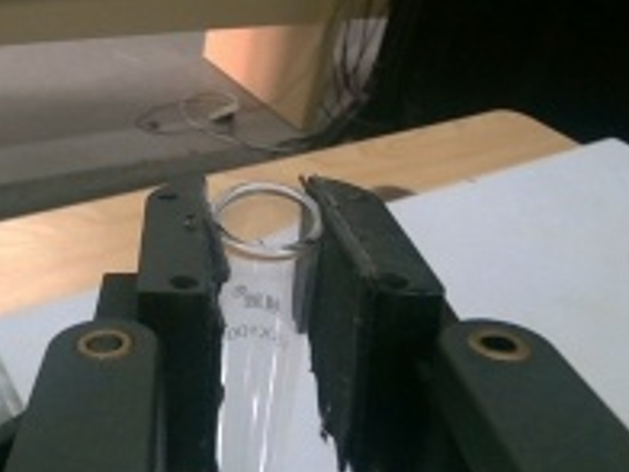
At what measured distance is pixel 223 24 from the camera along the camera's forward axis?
1.76 m

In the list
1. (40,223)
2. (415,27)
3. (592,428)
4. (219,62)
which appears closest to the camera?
(592,428)

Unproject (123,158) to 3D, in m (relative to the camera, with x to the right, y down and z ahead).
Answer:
(-0.497, -0.201, 1.760)

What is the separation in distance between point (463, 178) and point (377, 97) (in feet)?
3.52

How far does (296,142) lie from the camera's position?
2.01 metres

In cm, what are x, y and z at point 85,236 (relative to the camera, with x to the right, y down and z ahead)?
(-14.6, 0.0, 42.9)

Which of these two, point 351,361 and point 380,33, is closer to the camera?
point 351,361

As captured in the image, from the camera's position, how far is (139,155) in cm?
178.6

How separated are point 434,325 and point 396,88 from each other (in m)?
1.58

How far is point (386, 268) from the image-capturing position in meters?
0.09

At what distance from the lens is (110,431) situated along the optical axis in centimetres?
5.9

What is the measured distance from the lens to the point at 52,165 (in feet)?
5.46

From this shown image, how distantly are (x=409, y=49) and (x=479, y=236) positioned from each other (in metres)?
1.15

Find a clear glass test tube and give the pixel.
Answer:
(255, 390)

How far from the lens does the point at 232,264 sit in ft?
0.31

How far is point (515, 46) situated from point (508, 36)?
2.3 centimetres

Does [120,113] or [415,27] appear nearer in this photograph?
[415,27]

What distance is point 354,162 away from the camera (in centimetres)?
58.4
